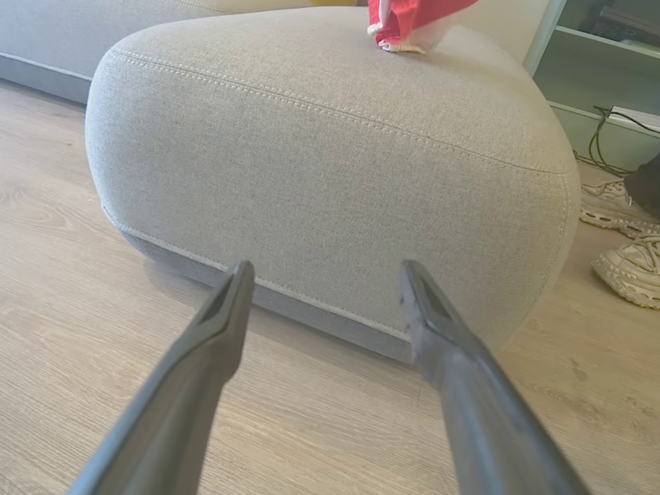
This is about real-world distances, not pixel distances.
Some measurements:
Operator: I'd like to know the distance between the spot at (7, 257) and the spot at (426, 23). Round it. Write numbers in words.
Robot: Sixty-nine centimetres
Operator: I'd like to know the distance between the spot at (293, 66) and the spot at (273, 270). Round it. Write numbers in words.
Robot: Twenty-three centimetres
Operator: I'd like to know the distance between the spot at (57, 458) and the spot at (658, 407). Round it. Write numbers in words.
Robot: Eighty-two centimetres
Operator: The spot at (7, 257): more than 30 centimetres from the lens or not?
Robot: Yep
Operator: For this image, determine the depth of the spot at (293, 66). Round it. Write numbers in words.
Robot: Thirty-six centimetres
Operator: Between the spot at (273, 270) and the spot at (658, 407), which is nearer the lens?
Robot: The spot at (273, 270)
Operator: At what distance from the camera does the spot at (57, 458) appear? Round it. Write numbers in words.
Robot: Thirty-eight centimetres
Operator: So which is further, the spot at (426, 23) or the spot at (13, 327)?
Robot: The spot at (13, 327)
